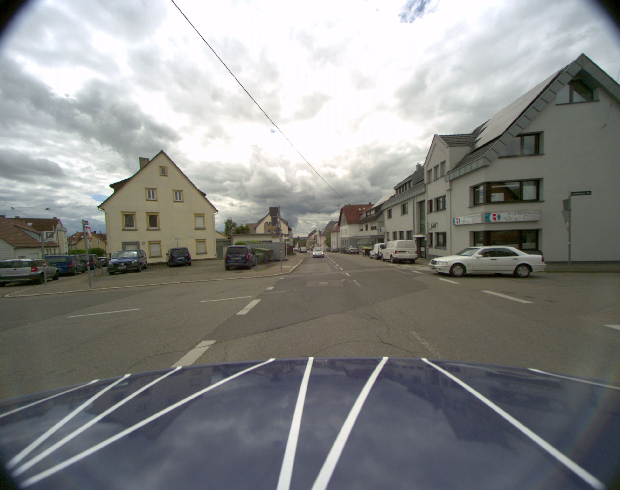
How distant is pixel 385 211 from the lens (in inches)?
1326

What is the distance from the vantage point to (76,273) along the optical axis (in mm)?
19496

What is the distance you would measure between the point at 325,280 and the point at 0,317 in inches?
417

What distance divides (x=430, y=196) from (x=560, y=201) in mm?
8259

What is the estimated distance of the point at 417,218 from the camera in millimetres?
22900

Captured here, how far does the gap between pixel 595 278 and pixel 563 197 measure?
6020mm

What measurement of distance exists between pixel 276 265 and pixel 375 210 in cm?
2864

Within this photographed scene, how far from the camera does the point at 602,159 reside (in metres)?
12.4

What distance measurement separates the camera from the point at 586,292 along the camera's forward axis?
657cm

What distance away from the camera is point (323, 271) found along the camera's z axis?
1373 centimetres

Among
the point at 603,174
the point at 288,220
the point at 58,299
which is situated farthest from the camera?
the point at 288,220

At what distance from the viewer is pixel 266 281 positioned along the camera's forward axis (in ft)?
37.7

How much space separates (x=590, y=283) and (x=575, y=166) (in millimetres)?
8919

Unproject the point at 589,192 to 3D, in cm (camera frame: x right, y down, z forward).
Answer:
(1475, -276, 1147)

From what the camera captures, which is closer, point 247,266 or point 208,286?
point 208,286

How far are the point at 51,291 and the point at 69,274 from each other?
1044cm

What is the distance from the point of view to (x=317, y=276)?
37.4 ft

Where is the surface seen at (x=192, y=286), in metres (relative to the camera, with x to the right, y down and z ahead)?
(-5.71, 2.03, 10.75)

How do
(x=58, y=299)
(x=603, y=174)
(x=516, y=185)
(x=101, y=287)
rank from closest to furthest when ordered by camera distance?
(x=58, y=299) → (x=101, y=287) → (x=603, y=174) → (x=516, y=185)

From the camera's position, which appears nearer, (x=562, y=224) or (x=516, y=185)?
(x=562, y=224)

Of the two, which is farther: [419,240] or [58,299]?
[419,240]

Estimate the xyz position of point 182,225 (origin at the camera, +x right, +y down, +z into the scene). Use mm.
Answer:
(-14711, -2243, 25539)

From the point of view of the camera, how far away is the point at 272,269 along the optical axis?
16506 millimetres
